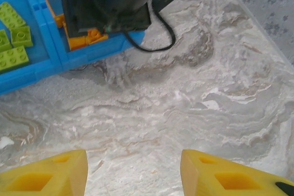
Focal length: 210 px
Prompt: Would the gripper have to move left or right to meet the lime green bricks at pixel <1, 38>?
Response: Left.

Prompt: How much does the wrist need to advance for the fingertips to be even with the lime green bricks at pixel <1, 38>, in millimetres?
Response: 287 mm from the fingertips.

